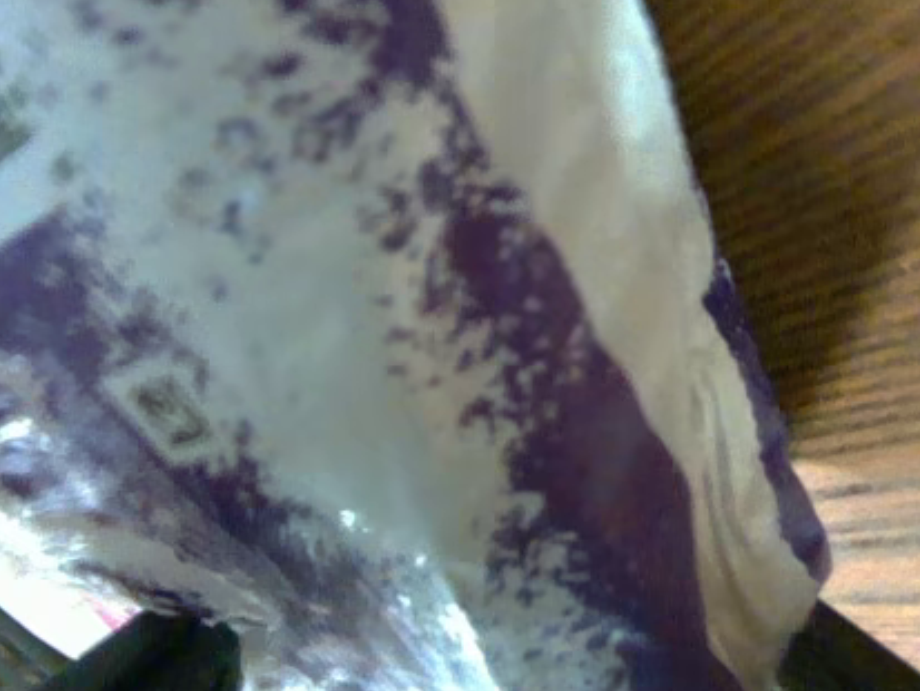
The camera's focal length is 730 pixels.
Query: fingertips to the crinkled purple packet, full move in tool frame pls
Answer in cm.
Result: left 1.6 cm, up 4.8 cm, back 2.2 cm
